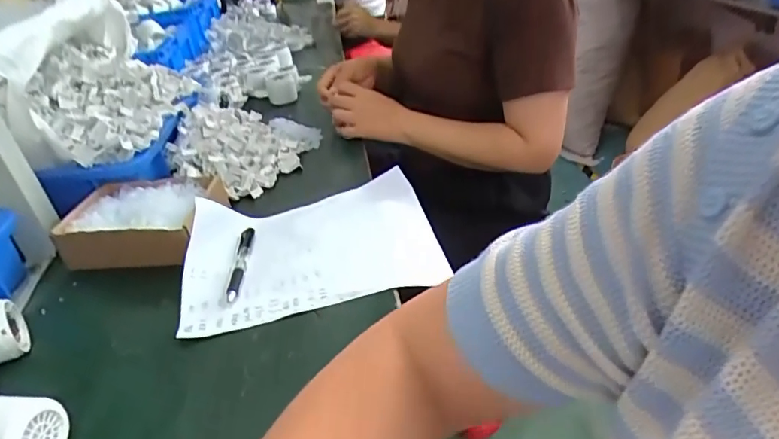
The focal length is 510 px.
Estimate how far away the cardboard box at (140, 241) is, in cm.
65.1
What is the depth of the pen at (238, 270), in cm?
59.0
